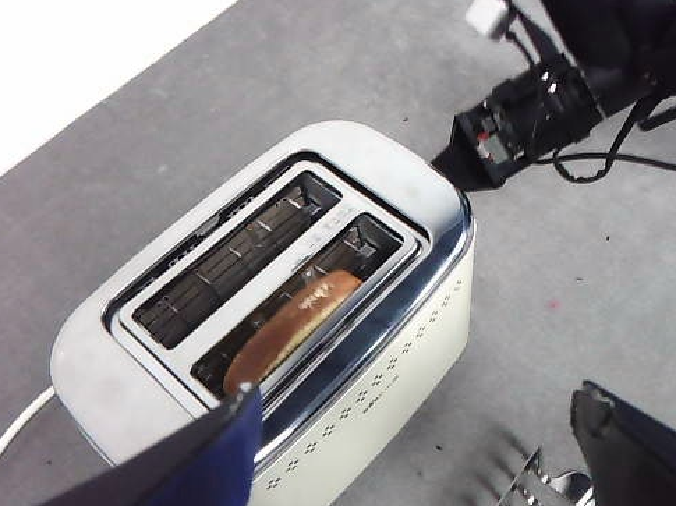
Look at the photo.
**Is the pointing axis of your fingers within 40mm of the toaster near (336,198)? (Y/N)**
N

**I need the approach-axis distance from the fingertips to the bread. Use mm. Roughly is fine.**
219mm

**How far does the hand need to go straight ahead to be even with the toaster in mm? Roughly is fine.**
285mm

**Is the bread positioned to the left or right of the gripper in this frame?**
Left

